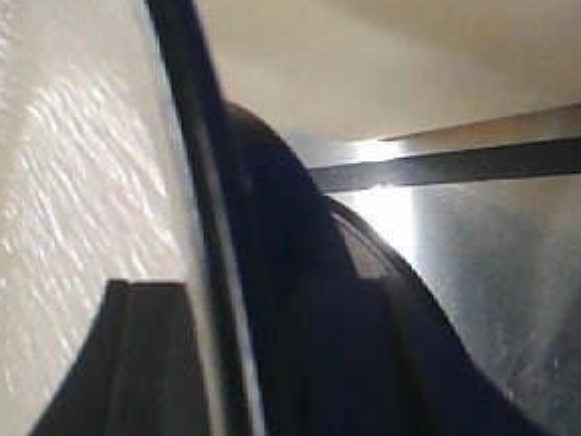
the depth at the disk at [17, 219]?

approximately 222 mm

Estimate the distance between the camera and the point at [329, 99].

approximately 437 mm

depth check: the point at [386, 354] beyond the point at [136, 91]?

no

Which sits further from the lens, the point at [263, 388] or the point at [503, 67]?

the point at [503, 67]

